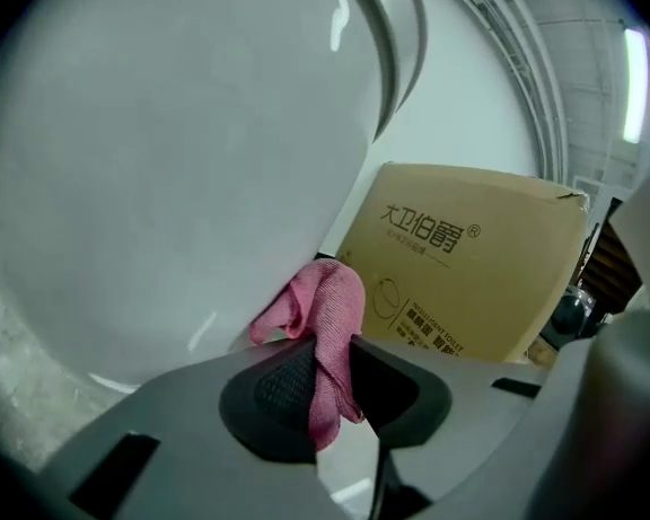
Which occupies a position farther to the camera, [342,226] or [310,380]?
[342,226]

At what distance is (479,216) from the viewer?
12.37 inches

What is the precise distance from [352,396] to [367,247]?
619 millimetres

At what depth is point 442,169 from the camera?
1.416 feet

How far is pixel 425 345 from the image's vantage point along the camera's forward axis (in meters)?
0.367

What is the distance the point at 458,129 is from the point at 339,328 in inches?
53.50

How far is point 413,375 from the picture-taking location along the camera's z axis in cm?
5.8

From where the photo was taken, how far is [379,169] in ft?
2.493

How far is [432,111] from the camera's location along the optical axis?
65.5cm

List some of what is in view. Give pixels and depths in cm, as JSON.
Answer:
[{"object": "pink cloth", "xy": [332, 314], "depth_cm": 10.6}]

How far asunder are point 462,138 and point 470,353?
1.253 metres

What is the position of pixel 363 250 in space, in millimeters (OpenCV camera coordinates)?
(161, -37, 691)

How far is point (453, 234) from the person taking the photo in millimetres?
370

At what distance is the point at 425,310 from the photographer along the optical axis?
15.52 inches

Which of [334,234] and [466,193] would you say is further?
[334,234]

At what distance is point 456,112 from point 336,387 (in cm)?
141.0

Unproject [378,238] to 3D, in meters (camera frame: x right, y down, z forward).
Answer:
(0.205, -0.082, 0.629)

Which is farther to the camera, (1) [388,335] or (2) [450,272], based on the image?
(1) [388,335]
